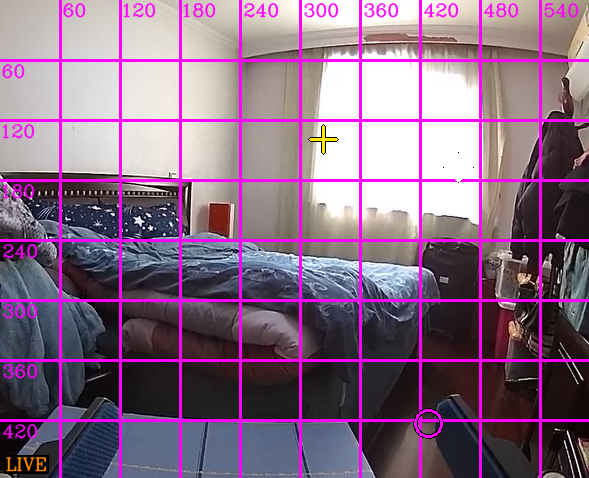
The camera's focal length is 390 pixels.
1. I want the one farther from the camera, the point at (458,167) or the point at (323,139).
The point at (323,139).
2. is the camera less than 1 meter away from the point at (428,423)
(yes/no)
No.
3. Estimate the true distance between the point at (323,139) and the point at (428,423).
About 2.63 meters.
